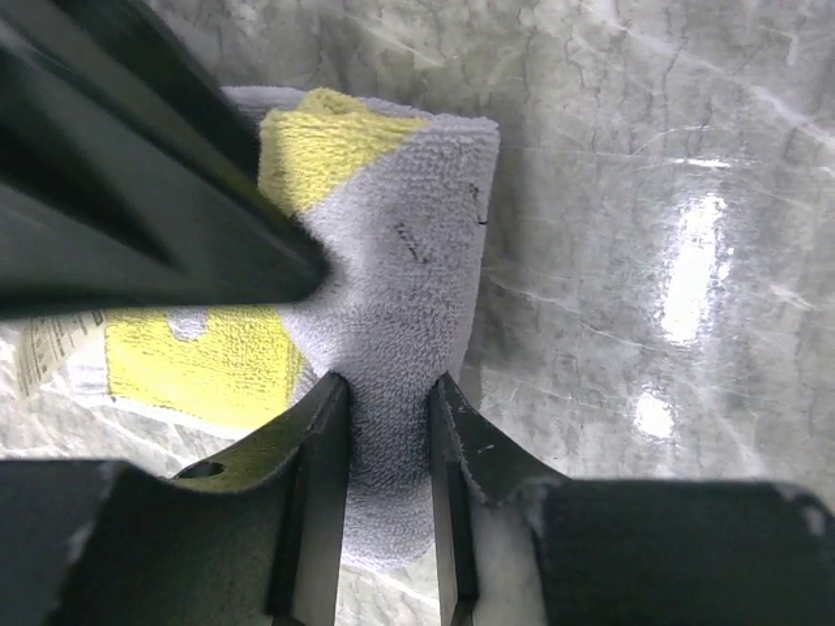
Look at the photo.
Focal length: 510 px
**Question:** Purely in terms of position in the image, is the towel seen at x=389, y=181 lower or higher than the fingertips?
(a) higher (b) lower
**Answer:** (a) higher

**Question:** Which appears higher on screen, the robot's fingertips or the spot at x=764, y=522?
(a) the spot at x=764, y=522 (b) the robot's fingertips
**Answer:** (b) the robot's fingertips

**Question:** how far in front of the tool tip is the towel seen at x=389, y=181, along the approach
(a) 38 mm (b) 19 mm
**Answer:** (b) 19 mm

